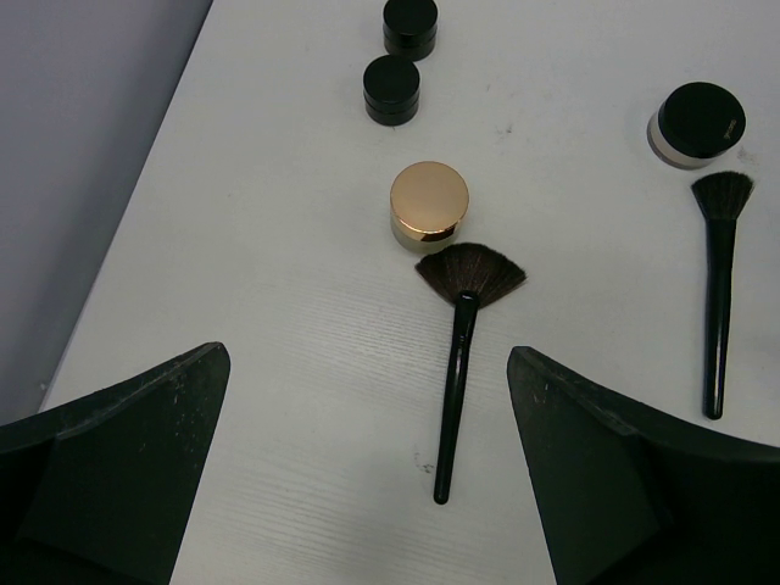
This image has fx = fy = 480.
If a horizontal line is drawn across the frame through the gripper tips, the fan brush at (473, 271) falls above it.
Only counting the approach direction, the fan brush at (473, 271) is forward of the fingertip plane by 6.3 in.
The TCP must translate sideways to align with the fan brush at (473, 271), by 2.8 in to the right.
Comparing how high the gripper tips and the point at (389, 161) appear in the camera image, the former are lower.
